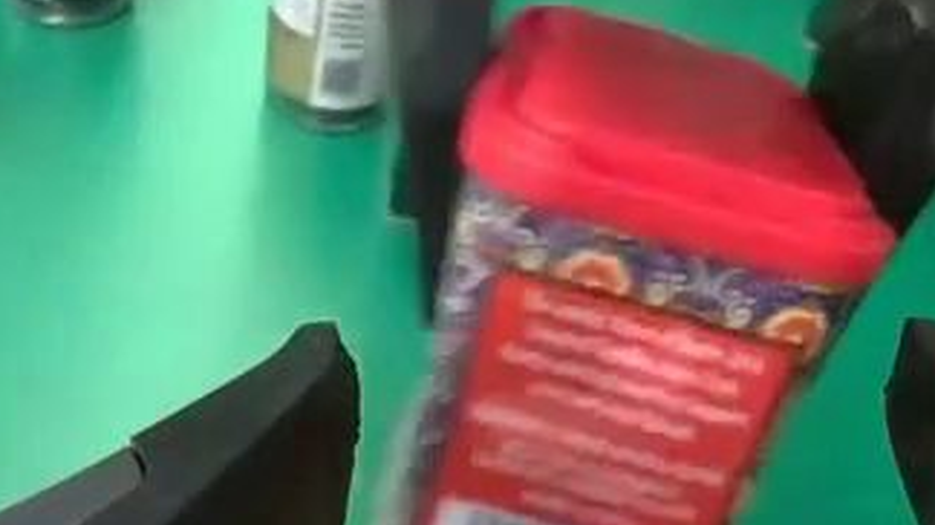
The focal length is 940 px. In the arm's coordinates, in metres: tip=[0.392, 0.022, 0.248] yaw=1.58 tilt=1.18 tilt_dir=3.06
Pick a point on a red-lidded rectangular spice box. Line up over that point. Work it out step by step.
Red-lidded rectangular spice box: at (619, 362)
Spot straight below the gripper: (620, 373)
Gap right in the image ≈ -0.003 m
Gap up in the image ≈ -0.004 m
Image right, in the arm's axes = (cos(yaw), sin(yaw)) = (cos(1.58), sin(1.58)) = (-0.009, 1.000)
Image up, in the arm's axes = (-sin(yaw), cos(yaw)) = (-1.000, -0.009)
Move = gap right × image right + gap up × image up = -0.003 × (-0.009, 1.000) + (-0.004) × (-1.000, -0.009) = (0.004, -0.003) m
Target = tip + move = (0.392, 0.022) + (0.004, -0.003) = (0.396, 0.019) m
Distance to move = √(0.004² + (-0.003)²) = 0.005 m
Lined up to begin with (within 0.02 m)? 0.005 < 0.02, so yes
